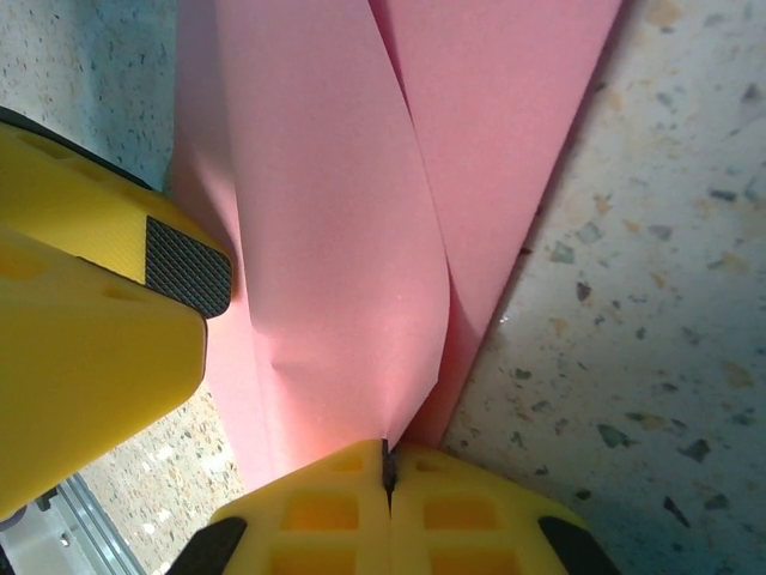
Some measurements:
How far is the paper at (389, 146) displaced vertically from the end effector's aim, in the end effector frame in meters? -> The paper at (389, 146) is 0.060 meters up.
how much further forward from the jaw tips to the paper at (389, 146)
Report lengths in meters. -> Around 0.008 meters to go.
